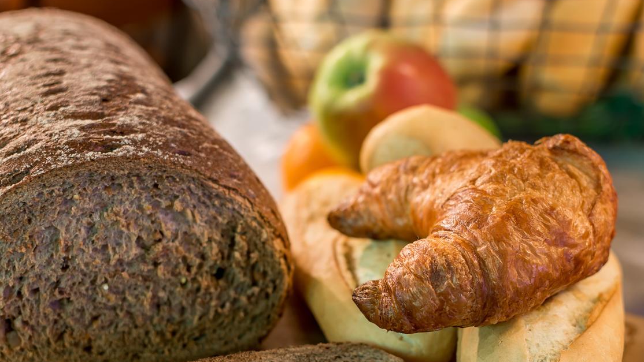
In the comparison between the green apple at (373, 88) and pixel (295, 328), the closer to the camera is pixel (295, 328).
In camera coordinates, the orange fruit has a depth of 62.1cm.
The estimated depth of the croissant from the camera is 37.8cm.
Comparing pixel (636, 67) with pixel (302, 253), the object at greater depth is pixel (636, 67).
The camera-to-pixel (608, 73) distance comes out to 64.4cm.
